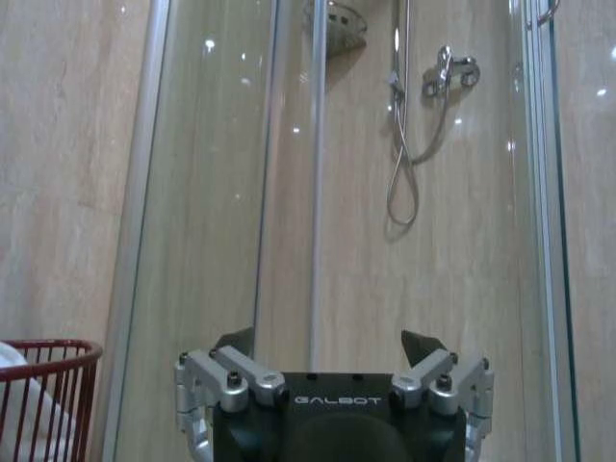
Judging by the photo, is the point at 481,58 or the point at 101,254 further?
the point at 481,58

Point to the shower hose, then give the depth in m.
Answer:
(404, 144), 1.318 m

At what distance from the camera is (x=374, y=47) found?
144.0 cm

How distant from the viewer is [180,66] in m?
0.814

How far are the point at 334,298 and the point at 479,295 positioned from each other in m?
0.549

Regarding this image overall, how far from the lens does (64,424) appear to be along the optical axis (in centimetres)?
44.3

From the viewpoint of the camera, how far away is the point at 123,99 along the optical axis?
73.1 centimetres

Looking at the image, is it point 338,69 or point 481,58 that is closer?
point 481,58

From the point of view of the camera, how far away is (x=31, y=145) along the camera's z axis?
0.589 meters

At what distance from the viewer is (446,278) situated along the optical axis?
116.2cm

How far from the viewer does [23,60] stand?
591 millimetres

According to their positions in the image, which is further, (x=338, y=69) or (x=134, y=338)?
(x=338, y=69)

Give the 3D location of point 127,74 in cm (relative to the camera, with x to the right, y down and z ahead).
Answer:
(-44.1, -28.8, 74.4)

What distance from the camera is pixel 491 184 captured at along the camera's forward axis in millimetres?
1153

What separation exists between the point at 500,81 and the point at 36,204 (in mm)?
1409

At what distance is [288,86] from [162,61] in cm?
39.8

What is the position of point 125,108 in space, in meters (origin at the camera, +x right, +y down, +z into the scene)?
(-0.439, -0.224, 0.733)

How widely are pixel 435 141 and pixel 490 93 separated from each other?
0.231 m
